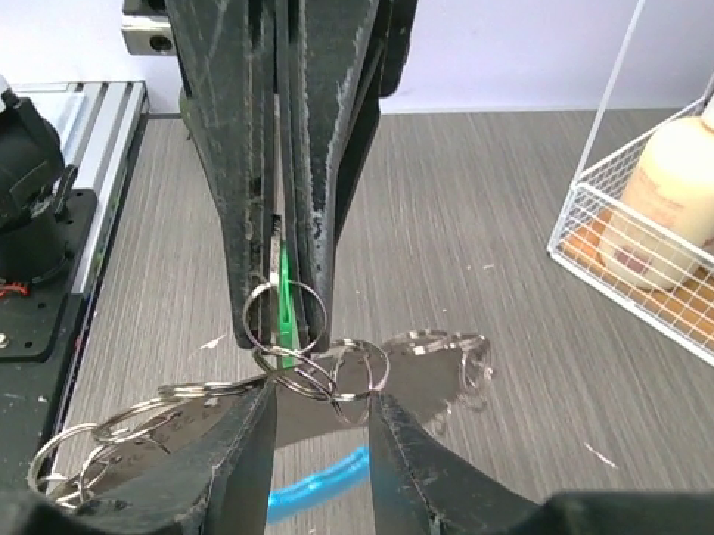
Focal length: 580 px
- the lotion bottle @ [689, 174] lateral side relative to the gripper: right
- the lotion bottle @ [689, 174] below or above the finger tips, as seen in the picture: above
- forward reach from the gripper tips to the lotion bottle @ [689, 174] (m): 0.25
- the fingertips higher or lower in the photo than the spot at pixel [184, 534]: higher
